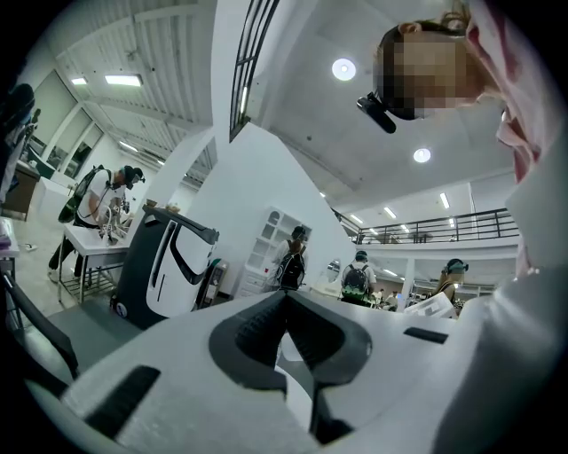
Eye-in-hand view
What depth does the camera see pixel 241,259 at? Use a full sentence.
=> From the viewpoint of this photo, pixel 241,259 is 2.22 m away.
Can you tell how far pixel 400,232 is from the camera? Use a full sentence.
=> In this image, the depth of pixel 400,232 is roughly 4.37 m.
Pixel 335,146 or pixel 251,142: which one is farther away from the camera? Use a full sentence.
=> Depth comparison of pixel 335,146 and pixel 251,142: the farther is pixel 335,146.
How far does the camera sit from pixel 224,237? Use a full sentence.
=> The distance between the lens and pixel 224,237 is 2.17 m.
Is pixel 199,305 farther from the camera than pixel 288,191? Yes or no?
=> No.
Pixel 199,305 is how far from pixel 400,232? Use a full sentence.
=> The vector from pixel 400,232 to pixel 199,305 has a length of 6.58 m.
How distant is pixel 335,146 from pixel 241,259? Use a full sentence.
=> The segment joining pixel 241,259 and pixel 335,146 has a length of 5.47 m.
